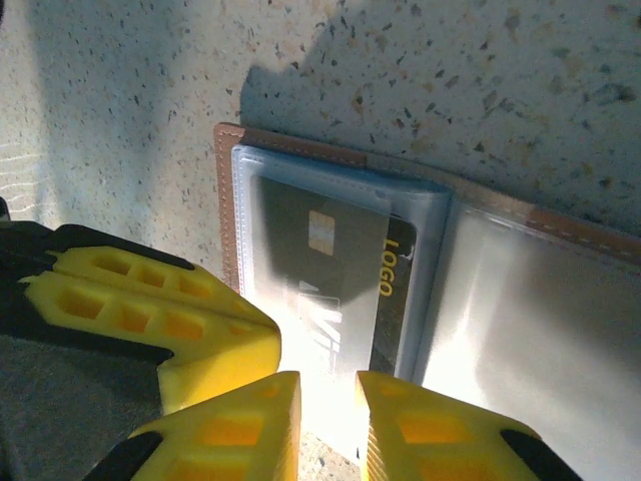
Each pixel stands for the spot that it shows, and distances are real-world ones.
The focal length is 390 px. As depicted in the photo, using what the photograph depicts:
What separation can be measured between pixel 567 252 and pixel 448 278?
0.078 ft

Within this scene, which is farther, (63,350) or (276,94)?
(276,94)

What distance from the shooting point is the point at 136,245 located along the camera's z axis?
0.398ft

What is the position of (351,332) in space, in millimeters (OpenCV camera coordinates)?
(8, 24, 109)

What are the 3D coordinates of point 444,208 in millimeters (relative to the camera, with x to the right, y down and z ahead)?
(27, -8, 87)

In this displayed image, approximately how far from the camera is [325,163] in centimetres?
10.6

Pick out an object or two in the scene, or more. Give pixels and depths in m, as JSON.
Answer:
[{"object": "dark card", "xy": [336, 266], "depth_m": 0.104}]

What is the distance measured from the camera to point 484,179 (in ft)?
0.285

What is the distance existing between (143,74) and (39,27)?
101 mm

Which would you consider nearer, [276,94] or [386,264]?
[386,264]

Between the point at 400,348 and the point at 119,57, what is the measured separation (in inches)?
6.45

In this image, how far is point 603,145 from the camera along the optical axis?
0.071m

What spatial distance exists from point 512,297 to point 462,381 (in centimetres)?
2.6

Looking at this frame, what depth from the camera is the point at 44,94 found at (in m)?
0.232

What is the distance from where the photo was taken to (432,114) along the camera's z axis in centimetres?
8.9

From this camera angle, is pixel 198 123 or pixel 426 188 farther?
pixel 198 123

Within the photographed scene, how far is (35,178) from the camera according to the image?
29.9 cm

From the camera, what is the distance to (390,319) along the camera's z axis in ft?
0.324
